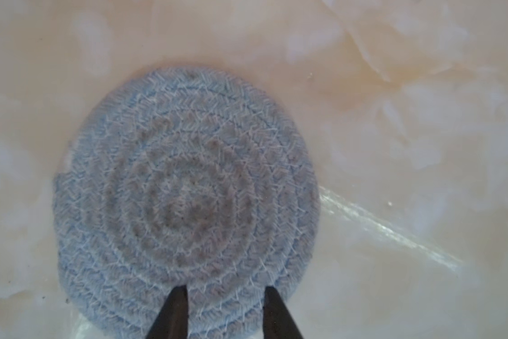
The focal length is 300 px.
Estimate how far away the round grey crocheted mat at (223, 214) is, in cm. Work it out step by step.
True size: about 10.6 cm
Endpoints: (54, 191), (316, 227)
Apparent size = sqrt((316 - 54)^2 + (227 - 191)^2) = 264 px
Distance = focal length * true size / apparent size = 300 * 10.6 / 264 = 12.0 cm
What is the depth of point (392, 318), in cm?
12.4
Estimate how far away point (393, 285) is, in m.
0.12
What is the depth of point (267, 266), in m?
0.12
